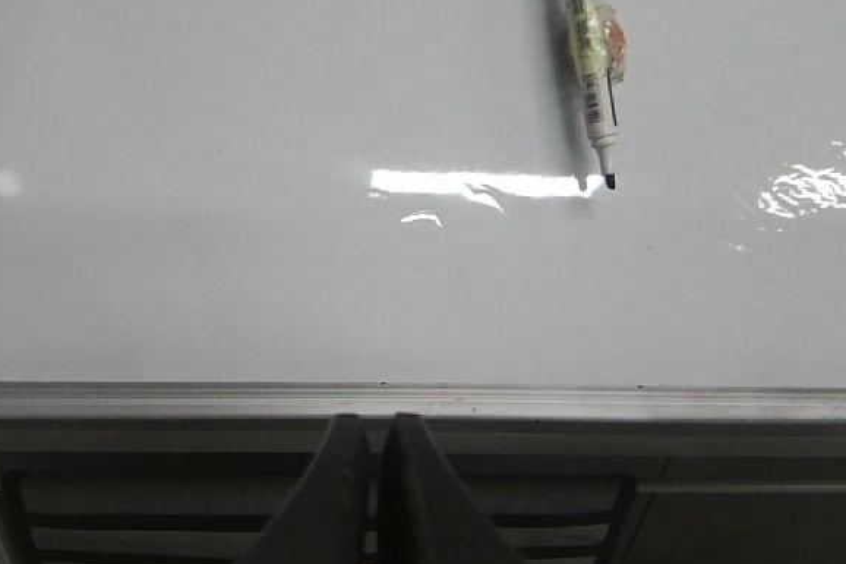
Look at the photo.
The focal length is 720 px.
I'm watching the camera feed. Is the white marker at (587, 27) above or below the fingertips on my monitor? Above.
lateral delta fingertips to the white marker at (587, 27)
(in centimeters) Right 10.4 cm.
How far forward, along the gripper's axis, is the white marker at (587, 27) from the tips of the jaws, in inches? Approx. 10.4 in.
